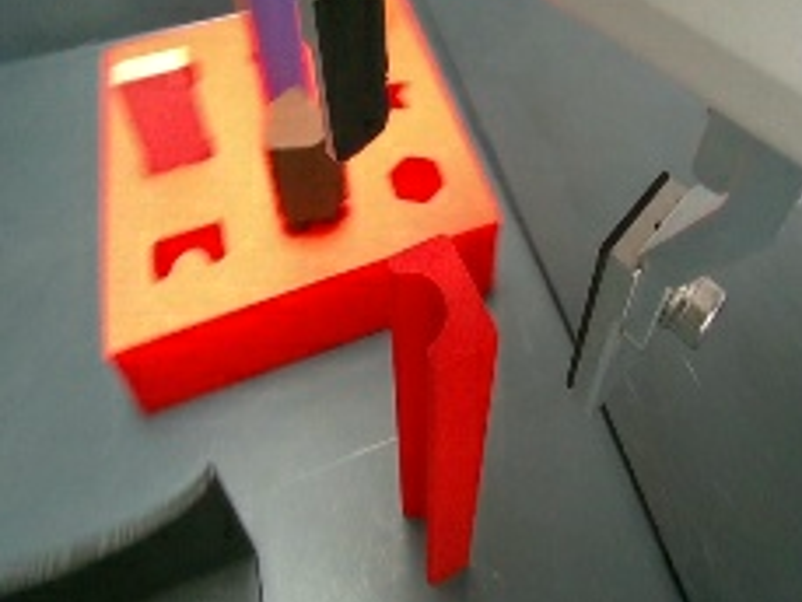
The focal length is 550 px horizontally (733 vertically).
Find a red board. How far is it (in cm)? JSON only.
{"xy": [236, 299], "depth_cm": 30.4}
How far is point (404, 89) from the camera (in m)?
0.393
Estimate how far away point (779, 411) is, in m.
0.259
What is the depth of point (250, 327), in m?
0.313
